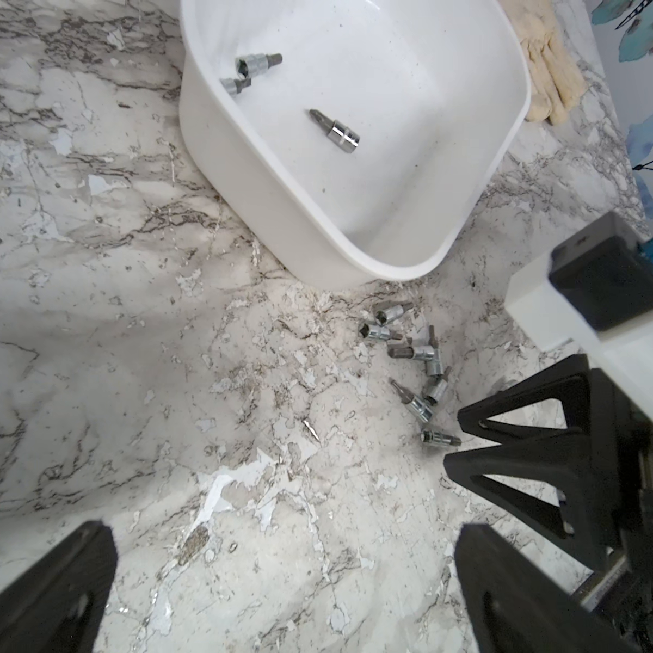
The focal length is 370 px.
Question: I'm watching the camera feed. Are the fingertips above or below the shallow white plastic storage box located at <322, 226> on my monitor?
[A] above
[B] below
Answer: [B] below

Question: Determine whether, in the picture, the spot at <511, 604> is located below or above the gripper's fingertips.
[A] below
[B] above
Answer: [A] below

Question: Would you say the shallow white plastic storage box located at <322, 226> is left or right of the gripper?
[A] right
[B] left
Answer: [A] right

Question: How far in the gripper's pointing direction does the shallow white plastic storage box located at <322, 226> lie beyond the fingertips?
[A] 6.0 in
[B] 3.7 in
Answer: [B] 3.7 in

